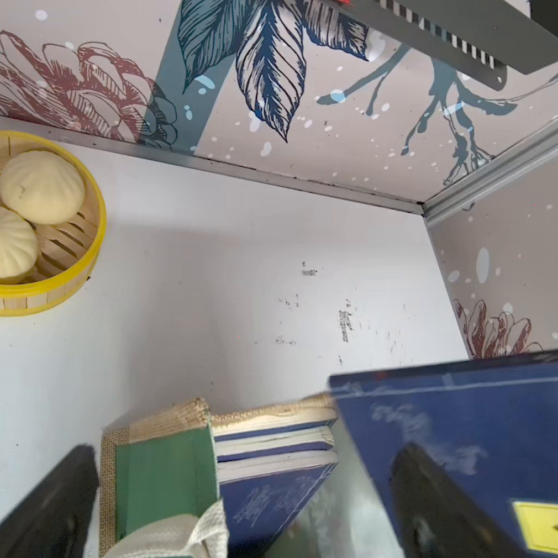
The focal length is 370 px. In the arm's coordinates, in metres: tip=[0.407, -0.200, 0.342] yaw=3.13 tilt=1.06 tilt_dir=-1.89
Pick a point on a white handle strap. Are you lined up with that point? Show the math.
White handle strap: at (175, 536)
Going straight down, the gripper lands at: (72, 470)
Gap right in the image ~ 0.026 m
Gap up in the image ~ -0.028 m
Image right, in the arm's axes = (cos(yaw), sin(yaw)) = (cos(3.13), sin(3.13)) = (-1.000, 0.012)
Image up, in the arm's axes = (-sin(yaw), cos(yaw)) = (-0.012, -1.000)
Move = gap right * image right + gap up * image up = 0.026 * (-1.000, 0.012) + (-0.028) * (-0.012, -1.000) = (-0.026, 0.028) m
Target = tip + move = (0.407, -0.200) + (-0.026, 0.028) = (0.381, -0.172) m
Length of the move = sqrt((-0.026)**2 + 0.028**2) = 0.038 m
Lined up (within 0.02 m)? 0.038 >= 0.02, so no
